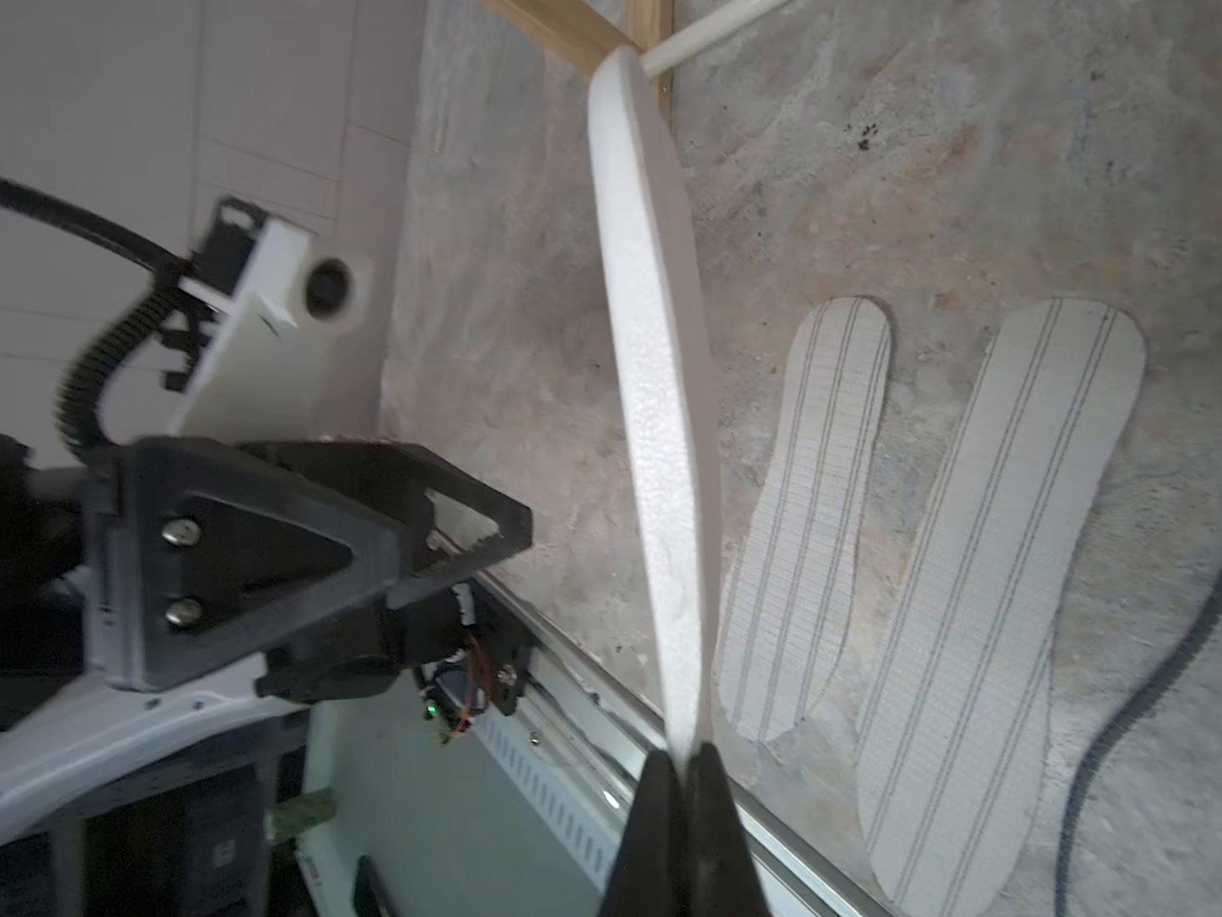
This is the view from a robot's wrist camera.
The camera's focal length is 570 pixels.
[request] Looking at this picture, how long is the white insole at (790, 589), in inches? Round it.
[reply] Measured end to end, the white insole at (790, 589) is approximately 9 inches.
